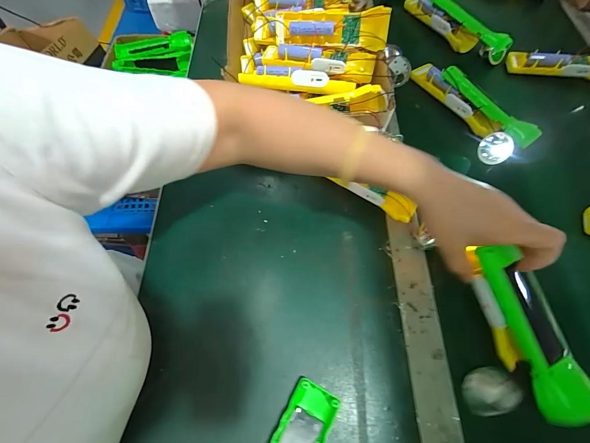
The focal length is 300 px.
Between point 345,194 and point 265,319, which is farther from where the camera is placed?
point 345,194

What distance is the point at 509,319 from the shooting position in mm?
276

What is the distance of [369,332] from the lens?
12.80 inches

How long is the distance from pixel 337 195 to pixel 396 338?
184mm

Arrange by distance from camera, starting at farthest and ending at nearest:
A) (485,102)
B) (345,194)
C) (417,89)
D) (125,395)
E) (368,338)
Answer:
(417,89) > (485,102) > (345,194) > (368,338) > (125,395)

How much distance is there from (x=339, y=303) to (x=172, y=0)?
3.337ft

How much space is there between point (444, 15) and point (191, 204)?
1.851ft

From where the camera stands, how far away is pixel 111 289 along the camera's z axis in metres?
0.230

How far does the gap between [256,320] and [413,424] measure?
184mm

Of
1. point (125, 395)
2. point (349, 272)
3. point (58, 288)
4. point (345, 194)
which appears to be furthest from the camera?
point (345, 194)

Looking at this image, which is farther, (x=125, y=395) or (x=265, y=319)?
(x=265, y=319)

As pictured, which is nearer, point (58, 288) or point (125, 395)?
point (58, 288)

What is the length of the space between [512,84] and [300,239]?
0.510m

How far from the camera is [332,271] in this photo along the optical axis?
356mm

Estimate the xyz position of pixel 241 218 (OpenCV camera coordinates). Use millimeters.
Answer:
(-69, -4, 385)

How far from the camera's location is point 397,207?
0.364 meters

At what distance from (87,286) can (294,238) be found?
0.221 metres

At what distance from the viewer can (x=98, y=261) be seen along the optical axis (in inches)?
8.52

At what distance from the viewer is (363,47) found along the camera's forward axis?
433 mm

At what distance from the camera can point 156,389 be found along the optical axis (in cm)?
30.0

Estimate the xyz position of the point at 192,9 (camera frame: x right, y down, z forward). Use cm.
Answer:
(-30.8, -63.6, 89.6)

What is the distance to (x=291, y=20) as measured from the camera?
0.432 metres

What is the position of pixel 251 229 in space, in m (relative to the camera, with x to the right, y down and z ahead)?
(-0.055, 0.010, 0.379)
